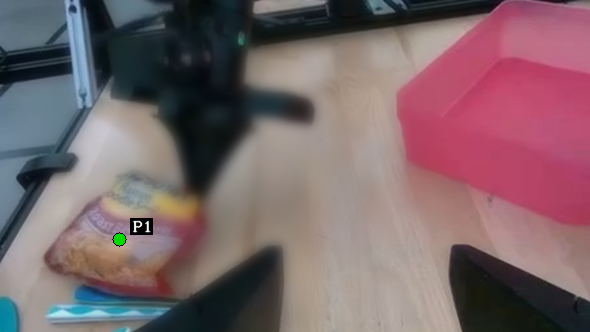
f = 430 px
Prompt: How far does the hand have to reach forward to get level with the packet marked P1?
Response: 197 mm

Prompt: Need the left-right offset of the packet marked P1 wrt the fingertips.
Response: left: 170 mm

